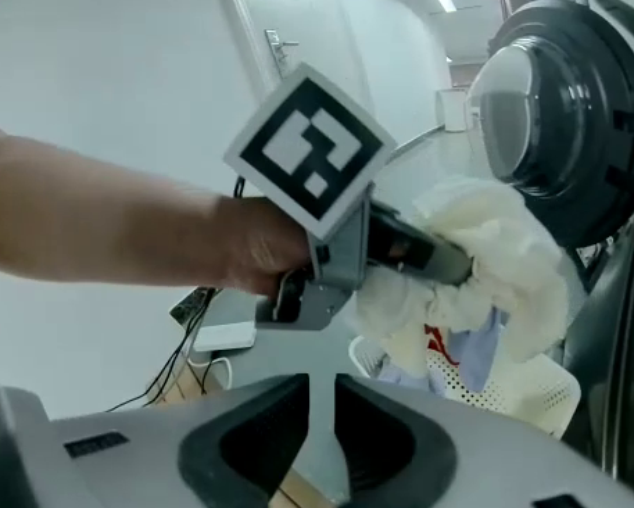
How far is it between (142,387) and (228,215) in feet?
3.818

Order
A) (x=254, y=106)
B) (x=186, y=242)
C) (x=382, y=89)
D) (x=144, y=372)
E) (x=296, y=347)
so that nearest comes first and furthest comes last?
(x=186, y=242)
(x=296, y=347)
(x=144, y=372)
(x=254, y=106)
(x=382, y=89)

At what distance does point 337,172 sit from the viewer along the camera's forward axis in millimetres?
95

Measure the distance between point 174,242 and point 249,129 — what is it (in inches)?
2.99

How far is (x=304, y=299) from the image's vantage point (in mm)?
143

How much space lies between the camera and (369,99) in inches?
63.81

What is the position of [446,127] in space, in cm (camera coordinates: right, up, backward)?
(245.0, 251.0, -336.4)

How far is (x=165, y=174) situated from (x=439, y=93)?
4.644 metres

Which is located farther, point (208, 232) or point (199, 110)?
point (199, 110)

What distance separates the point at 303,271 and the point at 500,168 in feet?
1.853

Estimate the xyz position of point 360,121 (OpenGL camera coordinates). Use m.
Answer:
(0.020, 0.063, -0.090)

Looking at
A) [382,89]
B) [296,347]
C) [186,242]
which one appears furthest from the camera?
[382,89]

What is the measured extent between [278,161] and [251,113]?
113.5 centimetres

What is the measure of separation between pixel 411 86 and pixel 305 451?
11.461 feet

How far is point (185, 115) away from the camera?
2.410 feet

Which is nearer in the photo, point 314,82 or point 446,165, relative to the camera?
point 314,82

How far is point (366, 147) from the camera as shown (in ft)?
0.305

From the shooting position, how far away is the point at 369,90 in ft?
5.257

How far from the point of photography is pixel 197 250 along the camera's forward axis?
0.382ft

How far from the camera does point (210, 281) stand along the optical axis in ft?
0.428

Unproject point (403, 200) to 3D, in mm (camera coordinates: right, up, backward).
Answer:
(513, 328, -1194)

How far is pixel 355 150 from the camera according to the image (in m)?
0.093

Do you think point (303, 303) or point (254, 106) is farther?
point (254, 106)
